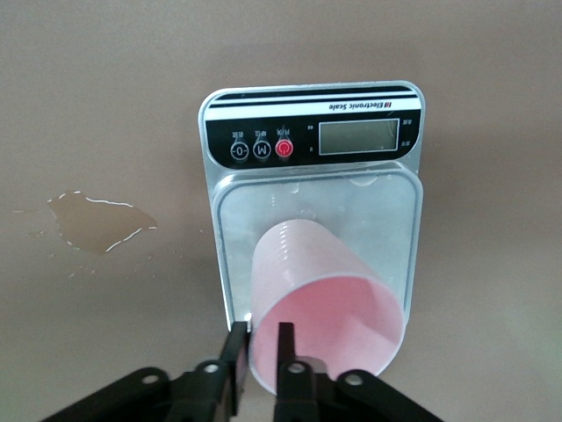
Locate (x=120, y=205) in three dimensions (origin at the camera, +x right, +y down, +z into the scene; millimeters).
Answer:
(-120, -7, 250)

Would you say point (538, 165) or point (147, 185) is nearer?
point (147, 185)

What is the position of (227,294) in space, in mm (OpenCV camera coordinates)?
(-41, 59, 252)

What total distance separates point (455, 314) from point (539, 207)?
0.123 m

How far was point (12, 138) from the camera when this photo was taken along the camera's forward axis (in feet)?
0.734

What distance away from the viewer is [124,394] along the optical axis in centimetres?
10.1

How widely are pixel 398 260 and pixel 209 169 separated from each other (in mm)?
152

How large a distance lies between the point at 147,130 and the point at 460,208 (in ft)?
0.822

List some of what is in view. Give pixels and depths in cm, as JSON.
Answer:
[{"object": "small wet spill", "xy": [92, 220], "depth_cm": 25.2}, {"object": "pink cup", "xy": [320, 303], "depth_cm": 20.9}, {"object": "small kitchen scale", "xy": [312, 133], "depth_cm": 22.3}]

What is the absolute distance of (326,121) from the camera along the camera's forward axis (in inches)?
8.69

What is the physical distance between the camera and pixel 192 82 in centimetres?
22.2

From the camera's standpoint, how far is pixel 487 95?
246 mm

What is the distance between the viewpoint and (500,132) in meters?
0.258

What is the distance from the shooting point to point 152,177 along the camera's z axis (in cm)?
24.4

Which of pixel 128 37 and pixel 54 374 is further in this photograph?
pixel 54 374

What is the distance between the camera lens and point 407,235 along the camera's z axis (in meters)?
0.246

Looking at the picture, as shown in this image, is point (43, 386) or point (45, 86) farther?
point (43, 386)

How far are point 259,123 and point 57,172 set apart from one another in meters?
0.147
